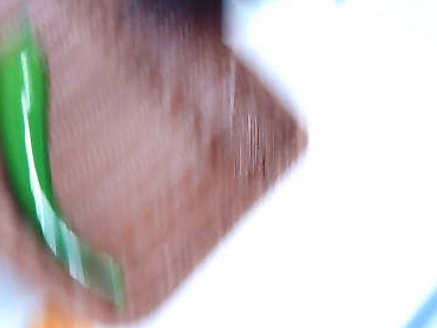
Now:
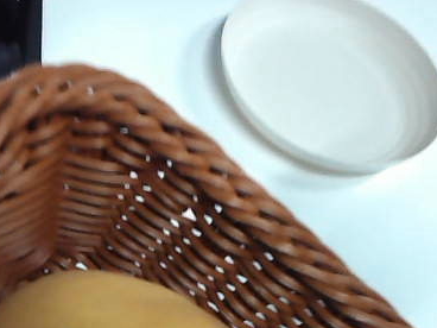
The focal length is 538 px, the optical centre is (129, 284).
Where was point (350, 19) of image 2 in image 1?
out of view
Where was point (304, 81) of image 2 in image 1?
out of view
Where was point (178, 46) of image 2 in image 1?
out of view
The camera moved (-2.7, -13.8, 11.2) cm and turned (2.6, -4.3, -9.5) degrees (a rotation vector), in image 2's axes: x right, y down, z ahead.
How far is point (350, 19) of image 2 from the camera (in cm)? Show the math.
Same point in image 1: out of view, so can't triangulate
Depth ≈ 52.1 cm
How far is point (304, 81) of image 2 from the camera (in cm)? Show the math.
Same point in image 1: out of view, so can't triangulate
Depth ≈ 48.6 cm
